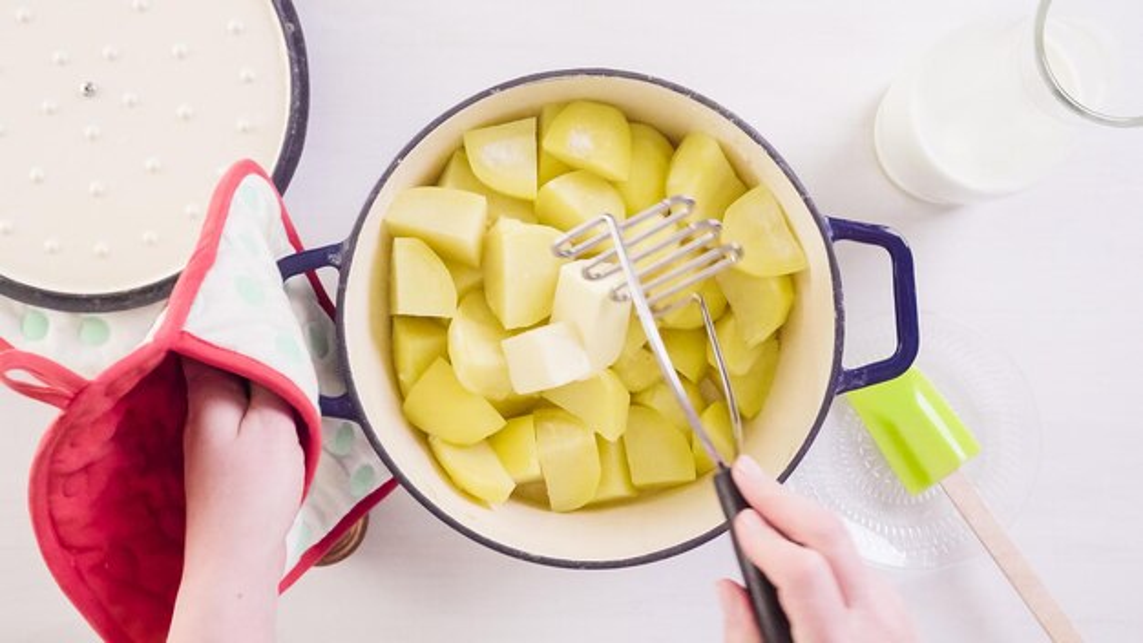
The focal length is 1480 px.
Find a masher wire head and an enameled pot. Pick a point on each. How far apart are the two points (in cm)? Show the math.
Masher wire head: pixel (661, 282), depth ≈ 67.3 cm
Enameled pot: pixel (660, 508), depth ≈ 72.1 cm
Gap in the image plane ≈ 10.9 cm
Depth gap = 72.1 - 67.3 = 4.8 cm
Straight-line distance = √(gap in the image plane² + depth gap²) = √(10.9² + 4.8²) = 11.9 cm
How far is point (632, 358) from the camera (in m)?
0.72
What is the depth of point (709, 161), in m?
0.71
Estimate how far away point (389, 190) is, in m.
0.68
